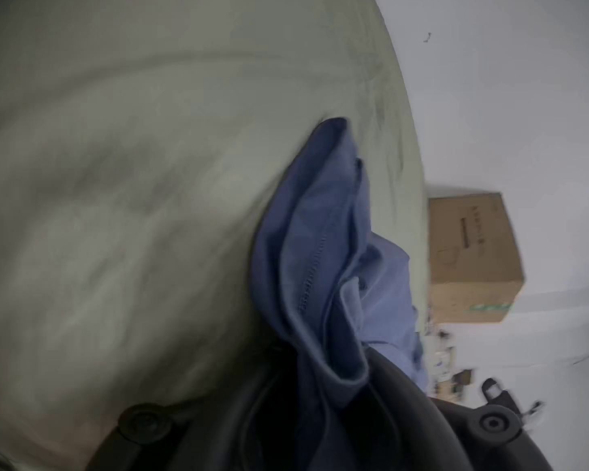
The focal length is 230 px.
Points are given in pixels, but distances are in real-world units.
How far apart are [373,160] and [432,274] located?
919 mm

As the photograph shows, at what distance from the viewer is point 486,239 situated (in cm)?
89.4

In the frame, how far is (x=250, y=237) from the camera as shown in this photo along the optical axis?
3.61 inches

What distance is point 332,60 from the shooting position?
169 millimetres

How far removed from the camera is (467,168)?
994 millimetres

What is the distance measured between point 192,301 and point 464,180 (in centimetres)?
145.3

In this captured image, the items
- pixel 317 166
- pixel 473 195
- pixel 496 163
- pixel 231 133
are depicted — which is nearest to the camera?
pixel 231 133

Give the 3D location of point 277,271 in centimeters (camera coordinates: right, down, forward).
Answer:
(-0.7, 1.5, 9.2)

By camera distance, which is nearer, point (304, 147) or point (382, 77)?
point (304, 147)

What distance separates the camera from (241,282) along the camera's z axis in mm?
88

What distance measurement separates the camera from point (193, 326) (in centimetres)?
6.9

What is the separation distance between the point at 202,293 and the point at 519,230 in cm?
189.2

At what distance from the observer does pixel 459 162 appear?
0.99 m

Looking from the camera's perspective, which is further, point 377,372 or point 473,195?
point 473,195

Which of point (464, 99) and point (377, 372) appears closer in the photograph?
point (377, 372)

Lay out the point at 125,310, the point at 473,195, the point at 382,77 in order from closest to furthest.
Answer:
the point at 125,310, the point at 382,77, the point at 473,195

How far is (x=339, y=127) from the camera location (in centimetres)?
13.9

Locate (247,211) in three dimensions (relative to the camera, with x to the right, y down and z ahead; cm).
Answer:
(-1.9, -1.0, 9.2)

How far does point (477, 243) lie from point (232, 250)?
1245 millimetres

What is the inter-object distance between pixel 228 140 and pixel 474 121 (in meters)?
1.25

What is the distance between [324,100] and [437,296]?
3.775ft

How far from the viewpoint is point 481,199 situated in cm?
105.6

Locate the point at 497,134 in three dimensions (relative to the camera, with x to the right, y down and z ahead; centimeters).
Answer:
(99.8, -51.6, 76.7)
